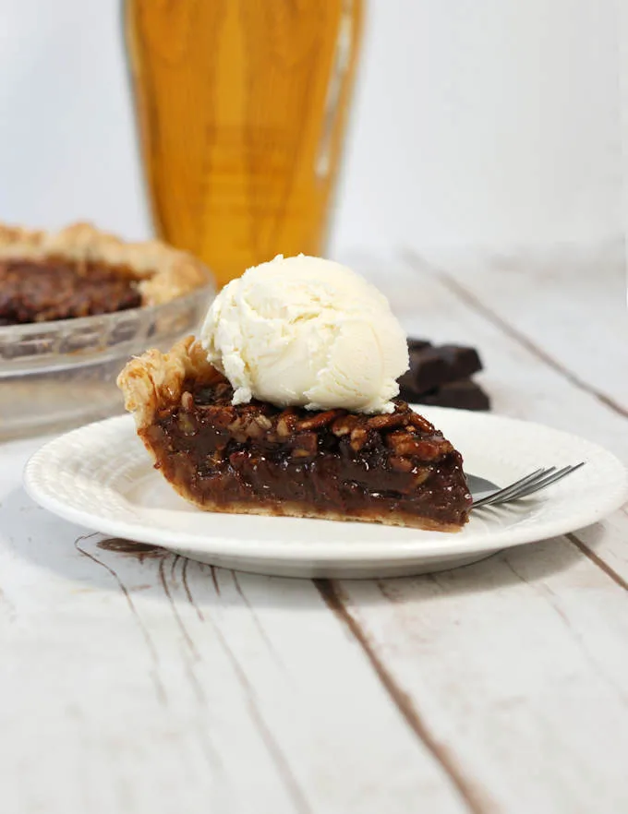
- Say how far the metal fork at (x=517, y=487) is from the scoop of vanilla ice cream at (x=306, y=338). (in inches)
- 3.0 inches.
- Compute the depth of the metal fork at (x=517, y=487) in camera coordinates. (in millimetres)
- 537 millimetres.
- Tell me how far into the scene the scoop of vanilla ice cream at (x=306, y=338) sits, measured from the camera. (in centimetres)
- 55.0 centimetres.
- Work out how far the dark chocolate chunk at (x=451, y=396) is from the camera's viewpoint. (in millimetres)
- 674 millimetres.
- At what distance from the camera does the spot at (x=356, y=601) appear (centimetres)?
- 49.4 centimetres.
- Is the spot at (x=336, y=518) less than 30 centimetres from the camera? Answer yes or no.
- No.
